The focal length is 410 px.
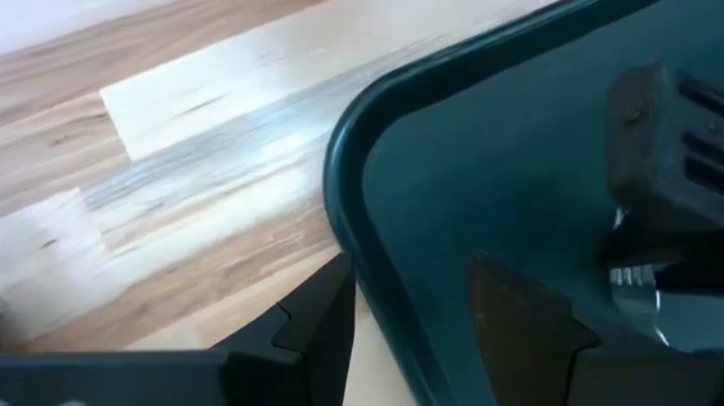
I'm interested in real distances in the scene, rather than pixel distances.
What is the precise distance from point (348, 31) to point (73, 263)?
197mm

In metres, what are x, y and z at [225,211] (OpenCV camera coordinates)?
(-0.075, 0.004, 0.227)

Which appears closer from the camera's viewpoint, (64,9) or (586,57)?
(64,9)

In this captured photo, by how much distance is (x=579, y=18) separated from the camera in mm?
242

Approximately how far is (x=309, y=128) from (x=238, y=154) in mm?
42

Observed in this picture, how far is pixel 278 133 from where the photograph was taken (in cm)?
23.4

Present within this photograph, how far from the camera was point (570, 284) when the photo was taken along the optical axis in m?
0.245

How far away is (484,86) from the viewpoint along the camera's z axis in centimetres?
24.5

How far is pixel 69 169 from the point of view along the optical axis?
8.69 inches

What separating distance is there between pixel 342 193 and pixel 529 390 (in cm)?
16.3

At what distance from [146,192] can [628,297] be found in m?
0.288

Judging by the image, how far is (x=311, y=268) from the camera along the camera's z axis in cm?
23.0

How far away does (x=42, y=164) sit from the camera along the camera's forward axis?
220mm

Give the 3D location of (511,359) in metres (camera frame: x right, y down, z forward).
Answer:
(0.029, 0.030, 0.079)

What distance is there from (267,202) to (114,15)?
0.134 meters

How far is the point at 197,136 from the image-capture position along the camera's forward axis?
0.229m

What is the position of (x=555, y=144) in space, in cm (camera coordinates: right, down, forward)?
(11.9, -3.6, 24.9)

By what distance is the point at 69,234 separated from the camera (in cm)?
21.8

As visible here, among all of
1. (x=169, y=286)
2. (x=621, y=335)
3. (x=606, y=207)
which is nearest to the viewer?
(x=621, y=335)

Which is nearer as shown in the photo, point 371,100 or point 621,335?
point 621,335

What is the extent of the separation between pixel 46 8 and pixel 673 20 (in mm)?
381

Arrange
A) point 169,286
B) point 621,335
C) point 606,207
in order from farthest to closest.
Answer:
1. point 606,207
2. point 169,286
3. point 621,335
